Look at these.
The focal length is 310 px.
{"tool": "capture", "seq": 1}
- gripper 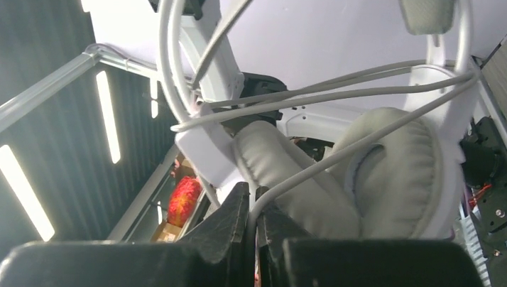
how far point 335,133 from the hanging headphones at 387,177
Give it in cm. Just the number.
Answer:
30.9
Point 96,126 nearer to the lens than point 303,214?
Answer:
No.
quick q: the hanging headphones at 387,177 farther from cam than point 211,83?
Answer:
No.
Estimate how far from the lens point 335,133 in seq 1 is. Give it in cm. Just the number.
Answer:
48.2
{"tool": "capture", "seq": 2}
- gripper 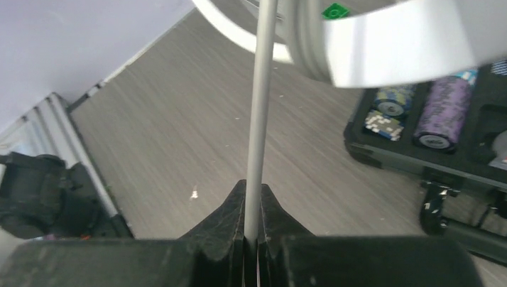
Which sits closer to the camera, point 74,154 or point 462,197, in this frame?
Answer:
point 462,197
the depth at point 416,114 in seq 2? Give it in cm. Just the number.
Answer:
32.5
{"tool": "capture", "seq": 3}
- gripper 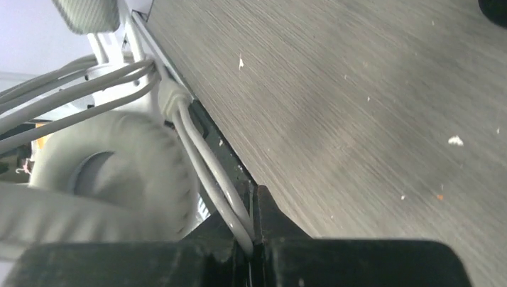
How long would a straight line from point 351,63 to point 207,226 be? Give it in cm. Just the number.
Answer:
26.0
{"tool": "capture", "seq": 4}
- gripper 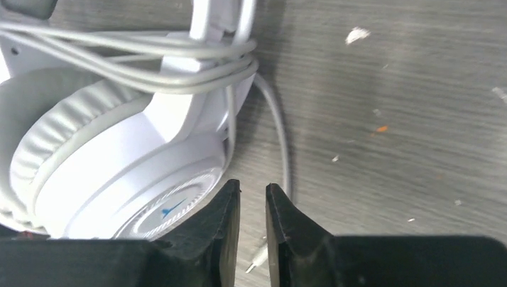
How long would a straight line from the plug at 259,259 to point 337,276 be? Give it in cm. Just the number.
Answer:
19.6
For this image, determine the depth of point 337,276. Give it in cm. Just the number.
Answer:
3.2
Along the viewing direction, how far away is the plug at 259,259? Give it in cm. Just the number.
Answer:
21.5
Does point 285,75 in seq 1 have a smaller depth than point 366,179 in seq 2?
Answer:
No.
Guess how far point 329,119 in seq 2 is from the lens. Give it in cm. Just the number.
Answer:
41.3
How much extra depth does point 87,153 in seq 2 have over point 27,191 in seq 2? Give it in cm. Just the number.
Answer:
18.2
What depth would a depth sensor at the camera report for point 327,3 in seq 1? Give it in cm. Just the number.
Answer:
66.6
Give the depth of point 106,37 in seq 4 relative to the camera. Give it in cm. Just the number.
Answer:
12.1
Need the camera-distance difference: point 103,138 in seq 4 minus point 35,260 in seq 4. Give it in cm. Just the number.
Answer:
8.5
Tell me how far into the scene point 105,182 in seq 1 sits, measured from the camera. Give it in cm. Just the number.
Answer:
358.8
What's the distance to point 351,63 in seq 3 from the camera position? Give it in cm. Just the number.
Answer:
30.2
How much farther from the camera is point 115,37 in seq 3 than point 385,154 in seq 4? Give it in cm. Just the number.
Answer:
4.0
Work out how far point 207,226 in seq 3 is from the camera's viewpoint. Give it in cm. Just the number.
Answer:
8.9
